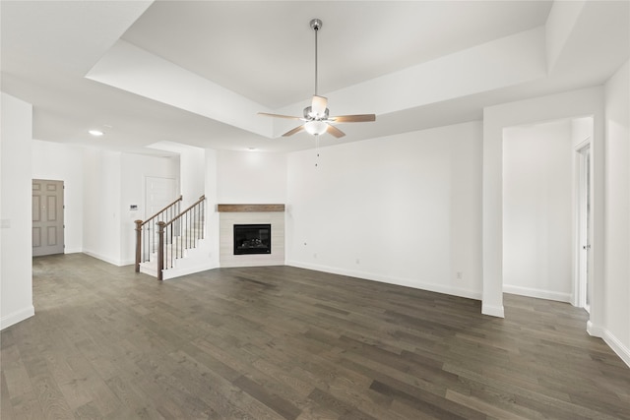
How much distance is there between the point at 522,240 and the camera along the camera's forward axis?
166 inches

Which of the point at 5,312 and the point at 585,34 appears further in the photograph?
the point at 5,312

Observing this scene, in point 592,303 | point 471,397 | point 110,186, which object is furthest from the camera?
point 110,186

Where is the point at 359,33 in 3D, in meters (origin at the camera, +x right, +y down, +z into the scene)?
(0.49, -1.92, 2.73)

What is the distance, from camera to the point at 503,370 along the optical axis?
2.29 m

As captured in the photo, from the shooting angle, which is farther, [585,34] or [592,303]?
[592,303]

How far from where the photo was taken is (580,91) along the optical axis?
2.96 metres

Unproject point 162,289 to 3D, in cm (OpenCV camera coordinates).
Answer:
(-271, 142, 447)

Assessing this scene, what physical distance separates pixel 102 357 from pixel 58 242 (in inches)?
298

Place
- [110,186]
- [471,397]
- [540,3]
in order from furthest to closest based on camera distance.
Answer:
[110,186] → [540,3] → [471,397]

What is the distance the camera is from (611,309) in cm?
270

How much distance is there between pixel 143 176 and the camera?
6855mm

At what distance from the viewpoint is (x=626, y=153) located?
246cm

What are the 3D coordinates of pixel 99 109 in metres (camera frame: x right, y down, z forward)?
(-3.00, -1.40, 3.50)

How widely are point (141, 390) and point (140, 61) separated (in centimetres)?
343

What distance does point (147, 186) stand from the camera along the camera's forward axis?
6969 mm

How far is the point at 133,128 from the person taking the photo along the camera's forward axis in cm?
435

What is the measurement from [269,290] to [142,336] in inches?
77.2

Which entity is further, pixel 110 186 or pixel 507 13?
pixel 110 186

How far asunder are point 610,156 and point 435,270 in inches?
103

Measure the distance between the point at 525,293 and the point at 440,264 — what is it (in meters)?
1.39

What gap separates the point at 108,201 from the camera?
6.72 m

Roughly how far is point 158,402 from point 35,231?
858 cm
